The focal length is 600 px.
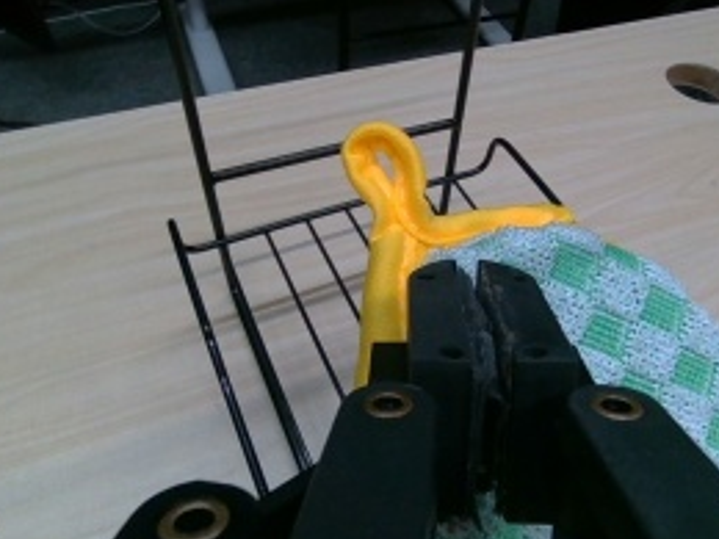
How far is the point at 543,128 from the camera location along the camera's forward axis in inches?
13.84

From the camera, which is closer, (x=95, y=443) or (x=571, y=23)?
(x=95, y=443)

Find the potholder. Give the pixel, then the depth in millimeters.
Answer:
[645,330], 130 millimeters

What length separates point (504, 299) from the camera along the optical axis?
9.5 cm

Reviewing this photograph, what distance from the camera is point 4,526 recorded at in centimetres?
20.7

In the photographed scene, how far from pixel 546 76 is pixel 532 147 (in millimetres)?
79

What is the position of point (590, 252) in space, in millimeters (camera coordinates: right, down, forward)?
(53, -4, 135)

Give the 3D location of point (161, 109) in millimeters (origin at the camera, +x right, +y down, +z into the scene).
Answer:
(-112, -92, 357)

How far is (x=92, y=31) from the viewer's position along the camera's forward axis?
165.5 centimetres

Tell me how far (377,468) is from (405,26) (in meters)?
1.757

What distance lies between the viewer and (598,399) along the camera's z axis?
71 mm

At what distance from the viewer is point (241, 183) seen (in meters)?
0.317

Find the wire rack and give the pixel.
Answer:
(244, 352)

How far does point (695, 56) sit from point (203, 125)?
0.342 metres

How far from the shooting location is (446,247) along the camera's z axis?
0.138 meters

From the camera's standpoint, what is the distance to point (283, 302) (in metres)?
0.267

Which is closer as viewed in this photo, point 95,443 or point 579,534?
point 579,534

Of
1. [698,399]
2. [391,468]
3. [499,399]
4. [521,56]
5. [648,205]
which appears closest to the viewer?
[391,468]

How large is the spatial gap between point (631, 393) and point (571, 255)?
0.066 meters
